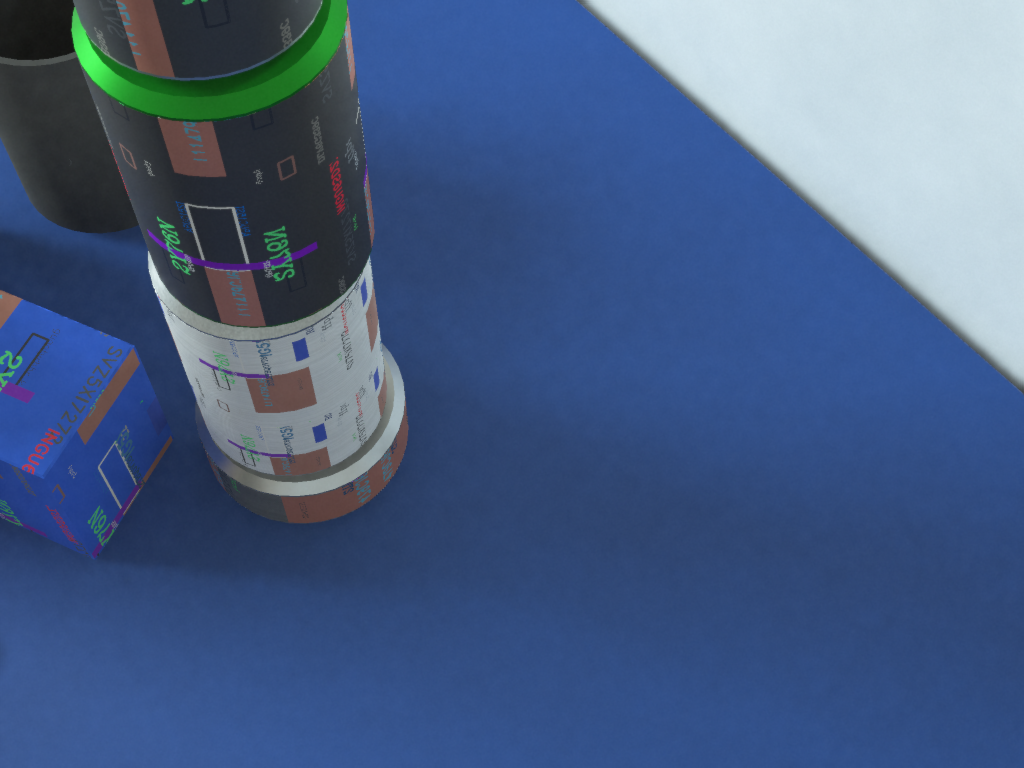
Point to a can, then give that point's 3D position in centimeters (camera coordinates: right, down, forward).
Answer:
[246, 175], at (-7.3, -5.7, 38.5)

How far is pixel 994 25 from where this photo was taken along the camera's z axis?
51.9cm

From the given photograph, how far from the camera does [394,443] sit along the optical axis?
568mm

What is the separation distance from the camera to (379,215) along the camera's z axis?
2.158 feet

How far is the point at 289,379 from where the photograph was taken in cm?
48.4

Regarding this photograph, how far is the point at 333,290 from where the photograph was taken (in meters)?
0.45

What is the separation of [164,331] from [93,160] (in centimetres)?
8.0

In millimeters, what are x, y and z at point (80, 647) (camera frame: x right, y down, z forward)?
(-169, 103, 553)

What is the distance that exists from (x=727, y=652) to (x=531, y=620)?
3.08 inches

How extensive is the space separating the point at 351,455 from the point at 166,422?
0.09m

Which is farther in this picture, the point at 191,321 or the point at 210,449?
the point at 210,449

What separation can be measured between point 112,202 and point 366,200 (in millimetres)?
232

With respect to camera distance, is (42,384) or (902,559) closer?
(42,384)

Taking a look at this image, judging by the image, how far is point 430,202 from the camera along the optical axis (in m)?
0.66

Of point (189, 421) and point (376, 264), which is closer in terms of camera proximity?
point (189, 421)

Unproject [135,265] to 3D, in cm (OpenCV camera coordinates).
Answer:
(-17.2, -5.4, 64.2)

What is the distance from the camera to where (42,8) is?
0.63m

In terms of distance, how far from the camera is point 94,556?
1.864 ft
